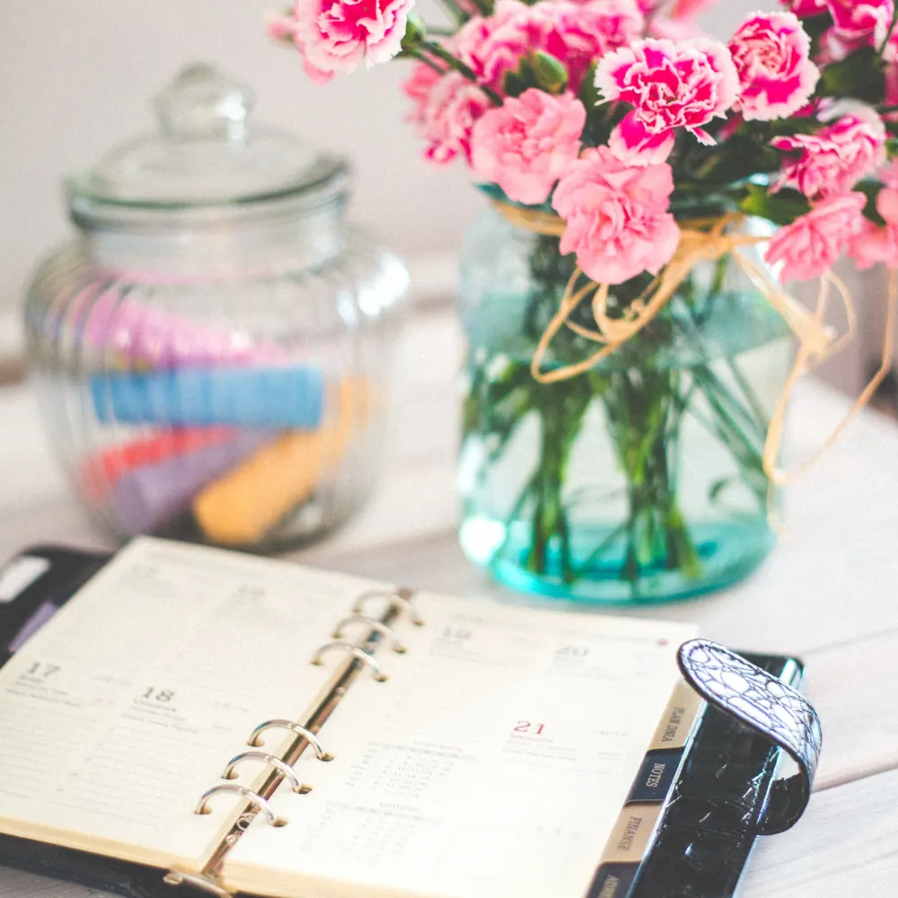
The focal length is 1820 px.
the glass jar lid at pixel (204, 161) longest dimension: 3.9 in
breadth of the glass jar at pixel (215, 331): 5.3 in
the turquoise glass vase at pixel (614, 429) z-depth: 23.6 in
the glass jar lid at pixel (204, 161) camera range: 25.9 in
